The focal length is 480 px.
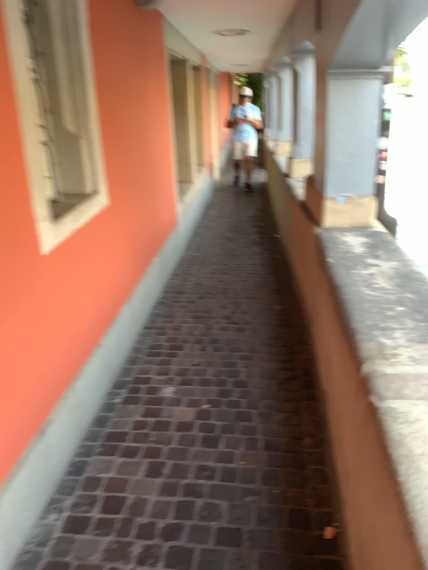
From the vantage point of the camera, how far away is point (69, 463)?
201cm

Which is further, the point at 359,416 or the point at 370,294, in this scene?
the point at 370,294

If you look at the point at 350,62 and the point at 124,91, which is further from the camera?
the point at 124,91

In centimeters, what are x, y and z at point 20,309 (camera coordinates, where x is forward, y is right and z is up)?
(165, -67, -9)

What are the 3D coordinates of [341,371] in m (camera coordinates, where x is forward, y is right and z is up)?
(1.59, 0.42, -0.29)

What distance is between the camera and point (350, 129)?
2713 millimetres

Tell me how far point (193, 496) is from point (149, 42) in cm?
317

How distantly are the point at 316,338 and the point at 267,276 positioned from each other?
1.82m

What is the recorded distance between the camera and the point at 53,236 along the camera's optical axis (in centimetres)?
193

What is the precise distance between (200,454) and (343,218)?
1.63 metres

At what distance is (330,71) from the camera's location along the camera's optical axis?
8.40 feet

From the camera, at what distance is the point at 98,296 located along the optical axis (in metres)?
2.47

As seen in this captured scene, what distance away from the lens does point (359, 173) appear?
9.22 ft

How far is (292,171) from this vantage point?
451 centimetres

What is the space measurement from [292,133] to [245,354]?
2.62m

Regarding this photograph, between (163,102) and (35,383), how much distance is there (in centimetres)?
308

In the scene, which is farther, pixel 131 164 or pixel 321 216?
pixel 131 164

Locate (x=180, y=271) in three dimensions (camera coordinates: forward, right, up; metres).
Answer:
(4.22, -0.30, 0.10)

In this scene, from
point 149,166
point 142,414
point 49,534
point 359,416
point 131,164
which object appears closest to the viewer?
point 359,416

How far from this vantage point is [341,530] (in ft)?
5.41

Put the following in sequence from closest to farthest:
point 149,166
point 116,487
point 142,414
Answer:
point 116,487, point 142,414, point 149,166

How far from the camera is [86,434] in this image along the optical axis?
2191mm

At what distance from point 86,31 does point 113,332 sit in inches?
60.1
